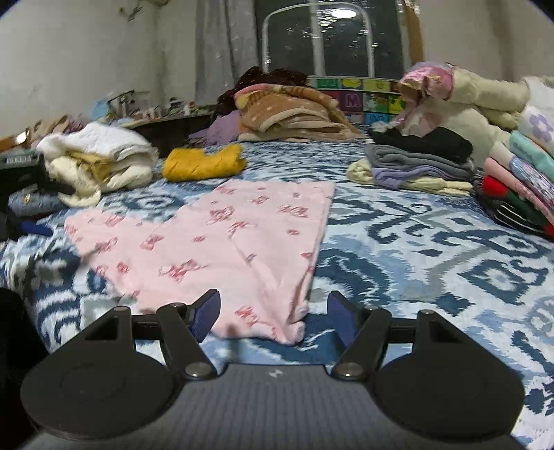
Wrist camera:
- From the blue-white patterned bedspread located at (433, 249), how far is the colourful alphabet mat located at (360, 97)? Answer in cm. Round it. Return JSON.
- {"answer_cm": 166}
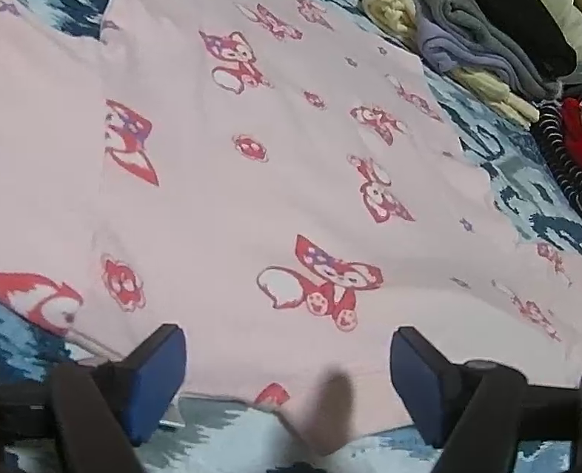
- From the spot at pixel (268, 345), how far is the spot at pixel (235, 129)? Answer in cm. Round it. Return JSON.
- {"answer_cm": 11}
